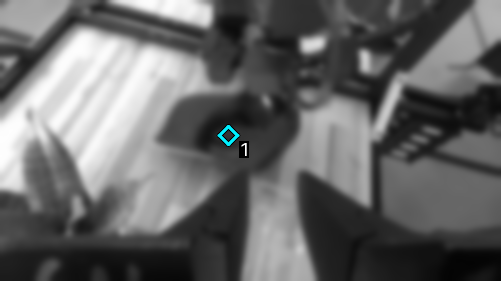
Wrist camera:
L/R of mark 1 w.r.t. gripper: left
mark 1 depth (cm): 49.8
